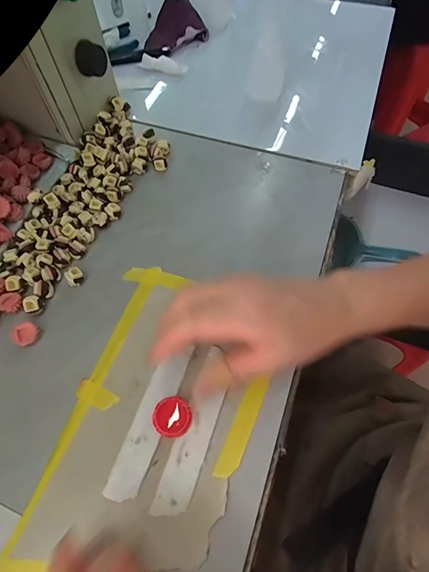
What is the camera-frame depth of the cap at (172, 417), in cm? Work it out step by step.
Opposite edges: (172, 396), (172, 438)
Real size parallel to the image plane ≈ 3.2 cm
Size in pixels = 438 - 396 = 42 px
Focal length ≈ 320 px
Depth = focal length * real size / size in pixels = 320 * 3.2 / 42 = 24.4 cm
